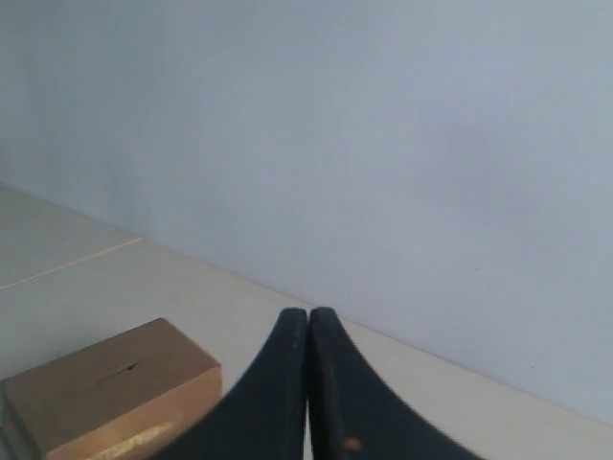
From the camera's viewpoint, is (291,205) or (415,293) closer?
(415,293)

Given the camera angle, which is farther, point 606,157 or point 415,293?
point 415,293

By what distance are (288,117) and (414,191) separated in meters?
0.232

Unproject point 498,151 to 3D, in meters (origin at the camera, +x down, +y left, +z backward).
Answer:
(-0.074, -0.238, -0.586)

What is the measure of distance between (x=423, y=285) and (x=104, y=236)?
75.0cm

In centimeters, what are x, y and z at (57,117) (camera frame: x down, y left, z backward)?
(-22.2, 58.0, -111.8)

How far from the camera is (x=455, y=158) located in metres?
0.619

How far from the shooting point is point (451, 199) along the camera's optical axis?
25.23 inches

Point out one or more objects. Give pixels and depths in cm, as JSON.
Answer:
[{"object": "box", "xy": [105, 393], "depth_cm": 48.8}]

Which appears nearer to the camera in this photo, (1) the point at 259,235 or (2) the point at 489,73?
(2) the point at 489,73

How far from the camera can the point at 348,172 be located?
2.370 ft

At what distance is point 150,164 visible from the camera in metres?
0.987

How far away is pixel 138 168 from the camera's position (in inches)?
39.90

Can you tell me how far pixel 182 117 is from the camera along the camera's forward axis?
885 mm

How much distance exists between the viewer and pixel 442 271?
0.687 meters

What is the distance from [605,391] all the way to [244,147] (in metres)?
0.637

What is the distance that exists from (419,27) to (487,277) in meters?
0.341

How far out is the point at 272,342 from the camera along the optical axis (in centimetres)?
9.6
